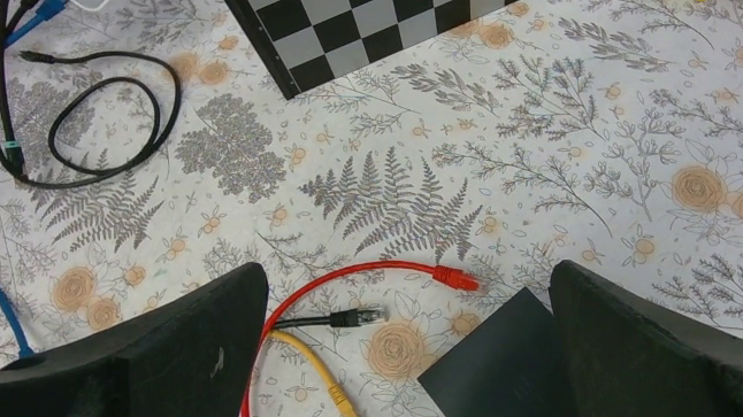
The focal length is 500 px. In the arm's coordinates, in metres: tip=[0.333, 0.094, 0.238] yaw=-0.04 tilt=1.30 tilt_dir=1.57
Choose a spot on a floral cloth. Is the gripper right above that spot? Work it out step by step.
Floral cloth: pixel (630, 130)
Going straight down, the gripper lands at: (455, 362)
Offset right in the image ~ 0.151 m
Offset up in the image ~ 0.185 m
Image right, in the arm's axes = (cos(yaw), sin(yaw)) = (cos(-0.04), sin(-0.04)) = (0.999, -0.040)
Image up, in the arm's axes = (-sin(yaw), cos(yaw)) = (0.040, 0.999)
Move = offset right * image right + offset up * image up = 0.151 * (0.999, -0.040) + 0.185 * (0.040, 0.999) = (0.158, 0.179) m
Goal = tip + move = (0.333, 0.094) + (0.158, 0.179) = (0.491, 0.273) m
Distance to move = sqrt(0.158**2 + 0.179**2) = 0.239 m
Lined up (within 0.02 m)? 0.239 >= 0.02, so no
